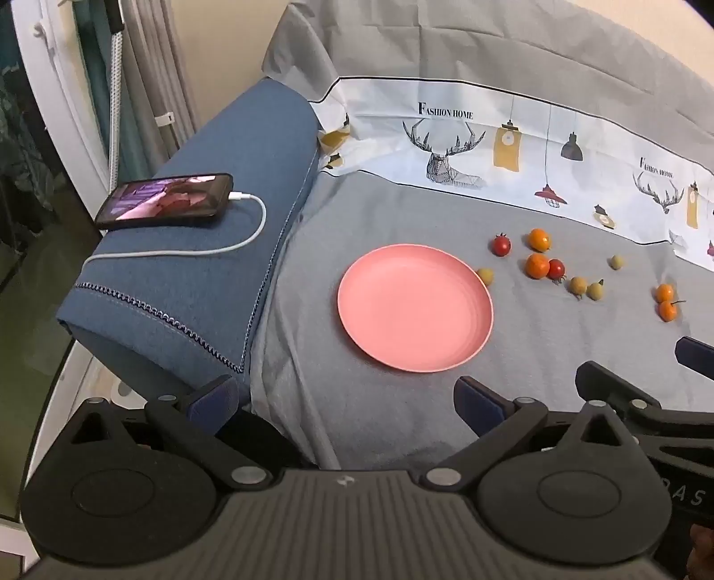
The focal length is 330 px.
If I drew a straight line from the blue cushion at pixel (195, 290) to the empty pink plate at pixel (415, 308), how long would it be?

26.9 centimeters

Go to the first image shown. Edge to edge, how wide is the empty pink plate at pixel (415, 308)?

20.1 centimeters

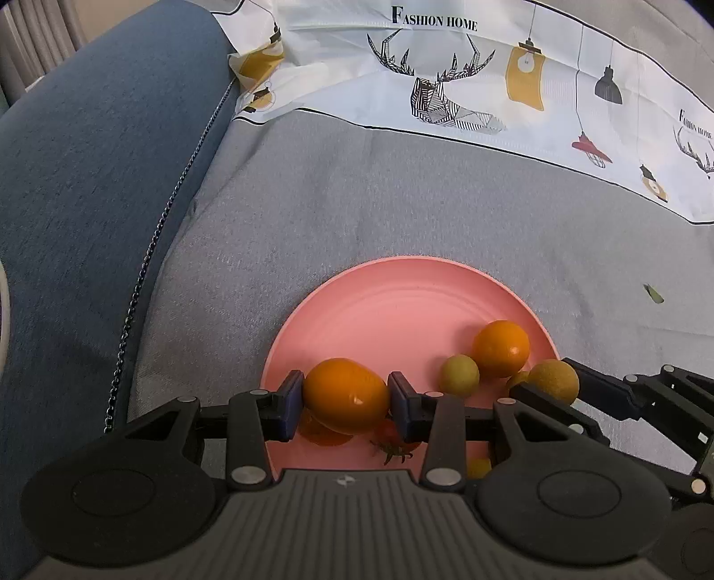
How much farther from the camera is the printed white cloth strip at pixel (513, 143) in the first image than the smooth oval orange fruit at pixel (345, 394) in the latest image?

49.5 centimeters

